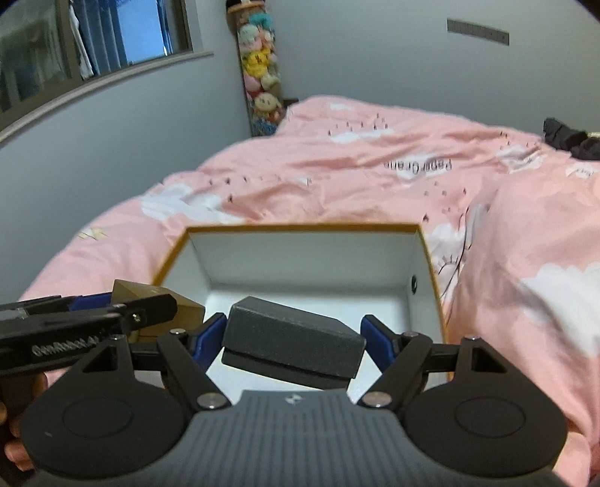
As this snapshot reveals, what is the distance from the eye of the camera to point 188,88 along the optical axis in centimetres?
132.5

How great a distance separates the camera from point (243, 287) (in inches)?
16.10

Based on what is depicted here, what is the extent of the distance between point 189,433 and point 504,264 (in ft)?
0.951

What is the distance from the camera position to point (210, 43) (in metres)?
1.334

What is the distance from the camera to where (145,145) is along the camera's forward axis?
1184mm

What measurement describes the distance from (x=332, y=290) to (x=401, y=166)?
0.379 m

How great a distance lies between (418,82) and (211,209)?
1631 mm

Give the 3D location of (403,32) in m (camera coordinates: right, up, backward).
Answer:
(0.642, 1.349, -1.220)

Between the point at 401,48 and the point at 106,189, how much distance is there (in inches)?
71.77

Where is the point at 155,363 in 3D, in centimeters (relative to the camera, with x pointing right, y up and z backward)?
(-4.8, -3.7, -8.0)

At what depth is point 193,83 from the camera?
1347 millimetres

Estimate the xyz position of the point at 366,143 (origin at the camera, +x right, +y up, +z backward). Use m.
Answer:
(0.175, 0.278, -0.660)

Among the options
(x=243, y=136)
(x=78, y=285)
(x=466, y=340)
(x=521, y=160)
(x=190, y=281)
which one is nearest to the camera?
(x=466, y=340)

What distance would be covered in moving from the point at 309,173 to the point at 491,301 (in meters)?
0.481

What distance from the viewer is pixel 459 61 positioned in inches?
46.80

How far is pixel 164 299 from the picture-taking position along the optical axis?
0.162 metres

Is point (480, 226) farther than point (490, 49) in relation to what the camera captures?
No

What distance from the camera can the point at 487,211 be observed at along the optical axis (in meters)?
0.327

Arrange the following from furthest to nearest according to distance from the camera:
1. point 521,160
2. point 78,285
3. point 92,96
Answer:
point 92,96, point 521,160, point 78,285

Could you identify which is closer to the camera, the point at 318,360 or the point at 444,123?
the point at 318,360

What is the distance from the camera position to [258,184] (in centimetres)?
54.5

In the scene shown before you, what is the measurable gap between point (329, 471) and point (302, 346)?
0.082 meters

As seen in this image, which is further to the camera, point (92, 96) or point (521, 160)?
point (92, 96)
